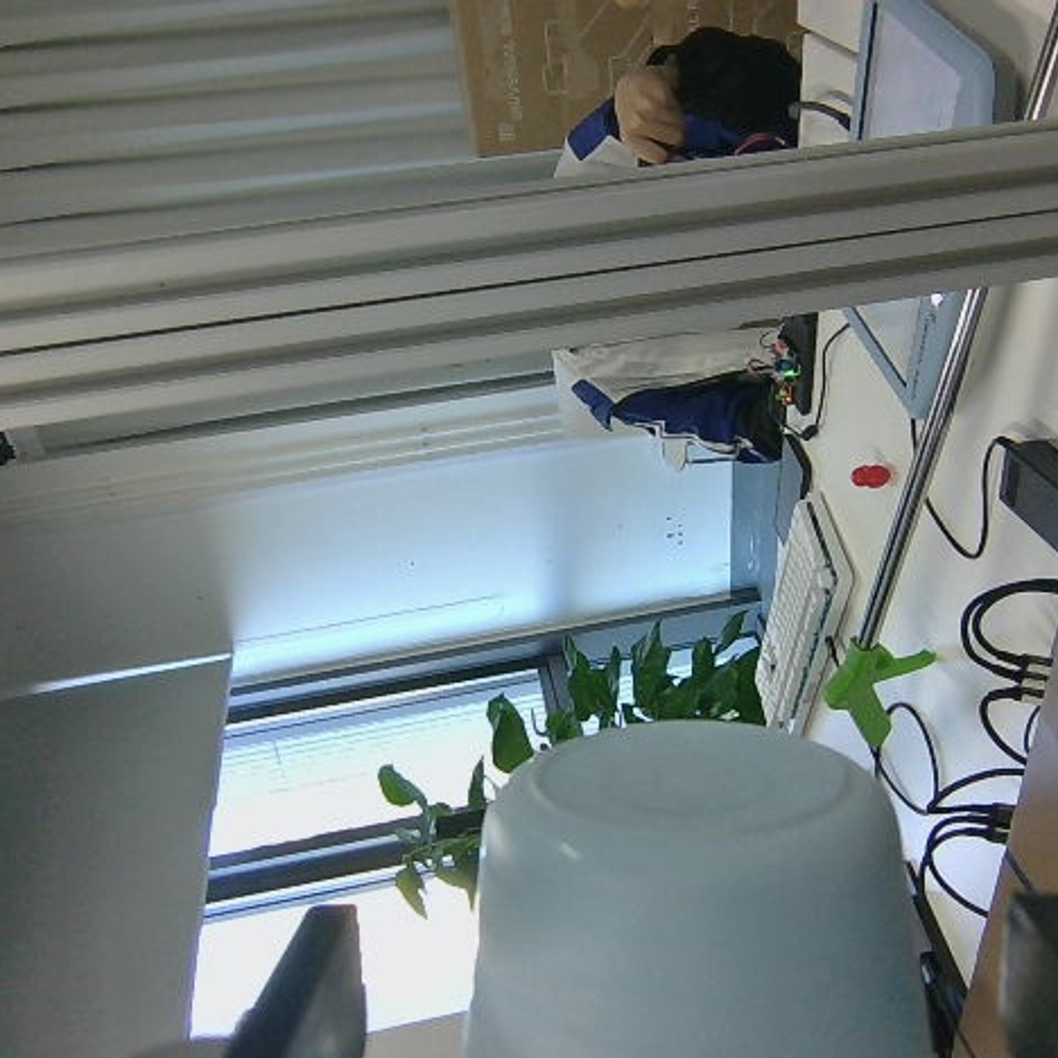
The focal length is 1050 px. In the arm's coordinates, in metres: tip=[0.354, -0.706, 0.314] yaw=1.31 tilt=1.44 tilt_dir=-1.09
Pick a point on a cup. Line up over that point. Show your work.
Cup: pixel (695, 905)
Going straight down, the gripper lands: right of the picture
Error right in the picture: about 0.016 m (measured in the arm's xy plane; from this camera angle, the point appears left of the landing spot)
Error up in the picture: about 0.045 m
Picture right, in the arm's axes = (cos(yaw), sin(yaw)) = (cos(1.31), sin(1.31)) = (0.258, 0.966)
Picture up, in the arm's axes = (-sin(yaw), cos(yaw)) = (-0.966, 0.258)
Move = error right * picture right + error up * picture up = 0.016 * (0.258, 0.966) + 0.045 * (-0.966, 0.258) = (-0.039, 0.027) m
New position = tip + move = (0.354, -0.706) + (-0.039, 0.027) = (0.315, -0.679) m
Length of the move = sqrt((-0.039)^2 + 0.027^2) = 0.047 m
Lined up before moving (within 0.02 m)? 0.047 >= 0.02, so no
